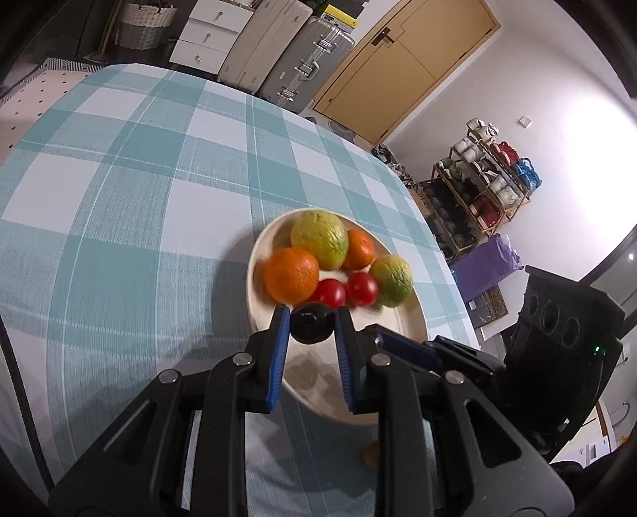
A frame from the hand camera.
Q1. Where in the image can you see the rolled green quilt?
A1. I can't answer that: there isn't a rolled green quilt in the photo.

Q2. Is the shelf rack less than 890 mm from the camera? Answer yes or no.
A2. no

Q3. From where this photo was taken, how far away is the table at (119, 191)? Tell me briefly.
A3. Around 177 mm.

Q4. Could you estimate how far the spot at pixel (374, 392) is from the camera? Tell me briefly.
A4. Roughly 68 mm from the viewpoint.

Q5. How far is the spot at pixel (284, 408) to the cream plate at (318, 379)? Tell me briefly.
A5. Around 41 mm, point to point.

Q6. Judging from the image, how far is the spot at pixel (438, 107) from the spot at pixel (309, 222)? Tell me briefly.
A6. approx 3471 mm

